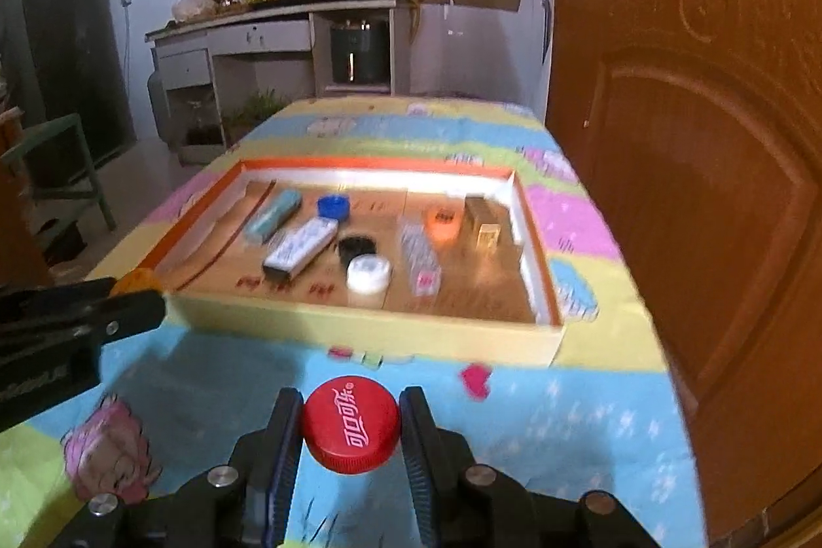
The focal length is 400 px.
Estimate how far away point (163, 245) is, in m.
0.306
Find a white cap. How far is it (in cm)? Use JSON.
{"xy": [370, 271], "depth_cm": 27.9}
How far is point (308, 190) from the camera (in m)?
0.414
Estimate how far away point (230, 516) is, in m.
0.067
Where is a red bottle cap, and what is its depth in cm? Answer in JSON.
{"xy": [351, 418], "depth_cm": 11.3}
